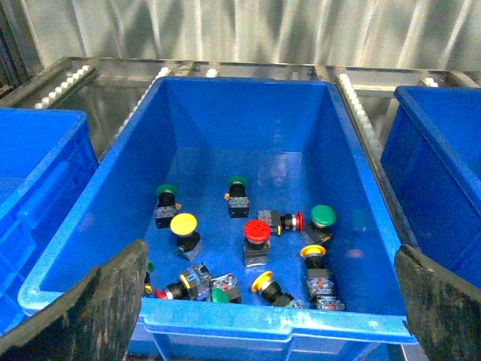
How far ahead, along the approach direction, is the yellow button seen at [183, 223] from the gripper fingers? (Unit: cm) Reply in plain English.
Along the gripper's pointing direction, the yellow button seen at [183, 223] lies ahead of the fingertips by 28.6 centimeters.
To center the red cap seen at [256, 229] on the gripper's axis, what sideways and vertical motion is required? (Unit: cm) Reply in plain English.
Aligning the claw with the red cap seen at [256, 229] in the gripper's own frame takes 1.5 centimeters to the right and 20.7 centimeters down.
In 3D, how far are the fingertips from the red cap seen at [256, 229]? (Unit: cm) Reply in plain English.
Measured at the fingertips, my distance to the red cap seen at [256, 229] is 34.0 centimeters.
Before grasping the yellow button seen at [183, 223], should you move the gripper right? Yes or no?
no
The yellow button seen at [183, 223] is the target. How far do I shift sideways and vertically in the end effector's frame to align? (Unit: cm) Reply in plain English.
The alignment correction needed for the yellow button seen at [183, 223] in gripper coordinates is 9.5 centimeters to the left and 20.8 centimeters down.
